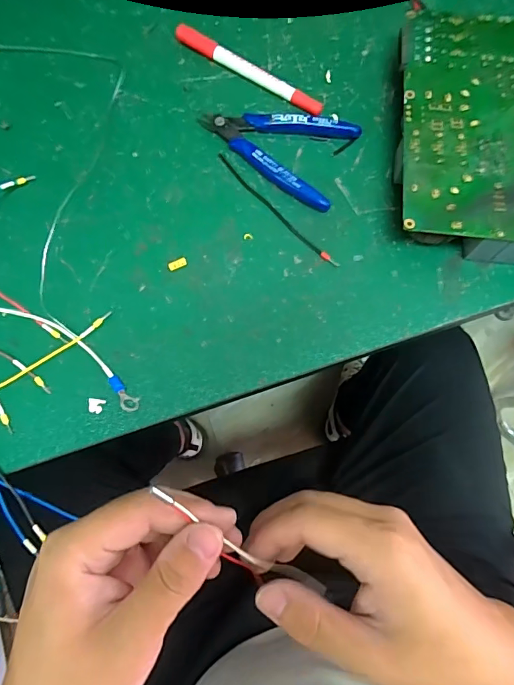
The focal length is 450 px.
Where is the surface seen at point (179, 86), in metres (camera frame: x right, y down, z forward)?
(-0.064, -0.213, 0.370)

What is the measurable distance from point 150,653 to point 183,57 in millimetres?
421

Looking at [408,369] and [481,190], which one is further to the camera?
[408,369]

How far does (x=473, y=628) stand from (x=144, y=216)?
32.0cm

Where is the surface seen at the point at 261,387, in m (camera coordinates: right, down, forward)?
(0.003, 0.031, 0.301)

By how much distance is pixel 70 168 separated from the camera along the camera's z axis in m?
0.343

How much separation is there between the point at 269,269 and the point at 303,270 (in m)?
0.025

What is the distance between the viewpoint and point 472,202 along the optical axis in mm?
302

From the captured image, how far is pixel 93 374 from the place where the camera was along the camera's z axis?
0.296 metres

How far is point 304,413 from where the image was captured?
3.461 ft

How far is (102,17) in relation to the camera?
38.3 cm

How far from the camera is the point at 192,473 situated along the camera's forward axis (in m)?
1.017

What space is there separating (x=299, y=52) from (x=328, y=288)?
0.218 metres

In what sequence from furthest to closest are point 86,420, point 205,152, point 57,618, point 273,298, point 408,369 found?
point 408,369, point 205,152, point 273,298, point 86,420, point 57,618

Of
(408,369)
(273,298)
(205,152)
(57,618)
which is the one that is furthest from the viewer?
(408,369)

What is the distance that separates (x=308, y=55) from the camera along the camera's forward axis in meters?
0.381

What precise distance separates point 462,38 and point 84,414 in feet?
1.289

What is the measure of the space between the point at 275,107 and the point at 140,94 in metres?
0.110

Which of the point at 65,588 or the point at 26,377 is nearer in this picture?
the point at 65,588

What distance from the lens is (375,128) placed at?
1.185ft

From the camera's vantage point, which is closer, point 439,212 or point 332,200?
point 439,212

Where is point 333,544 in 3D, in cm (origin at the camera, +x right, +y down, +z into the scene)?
(3.7, 9.8, 21.6)

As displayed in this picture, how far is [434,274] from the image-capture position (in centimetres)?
32.6
